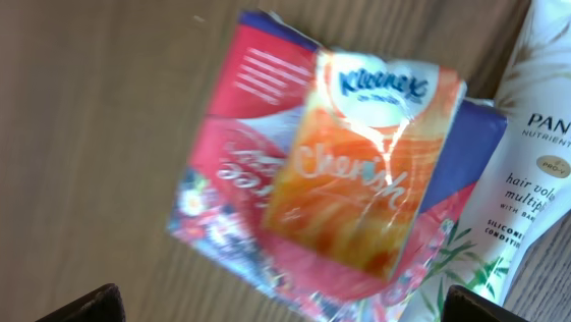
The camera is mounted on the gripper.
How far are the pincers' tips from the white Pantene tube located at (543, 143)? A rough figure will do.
5 in
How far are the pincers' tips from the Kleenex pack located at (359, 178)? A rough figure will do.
2 in
